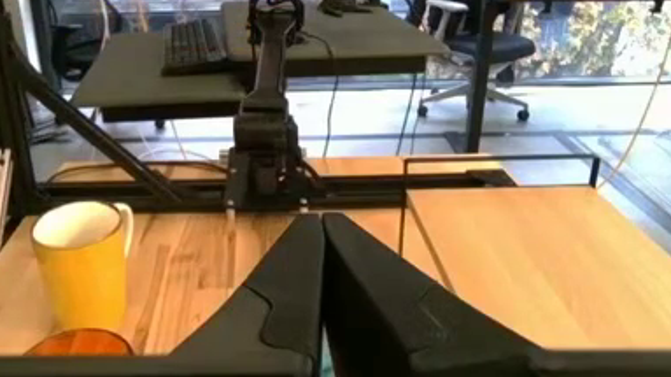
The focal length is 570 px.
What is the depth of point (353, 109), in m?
3.576
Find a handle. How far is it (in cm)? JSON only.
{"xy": [123, 207], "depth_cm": 65.2}
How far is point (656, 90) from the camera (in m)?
3.445
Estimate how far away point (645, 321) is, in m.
0.402
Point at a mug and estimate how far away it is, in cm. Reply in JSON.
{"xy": [83, 232], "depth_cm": 62.8}
